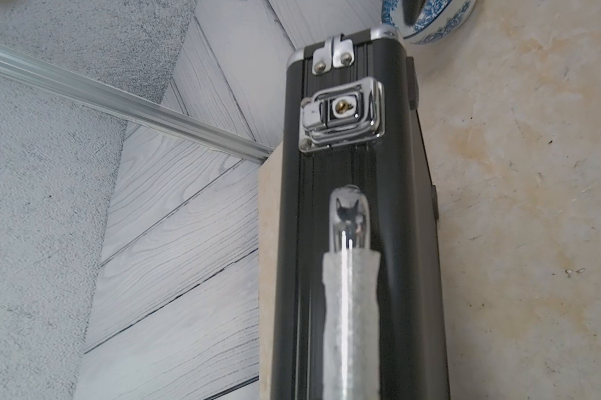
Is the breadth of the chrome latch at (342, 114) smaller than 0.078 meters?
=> yep
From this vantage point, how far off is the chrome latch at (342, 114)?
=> Its depth is about 14.4 centimeters.
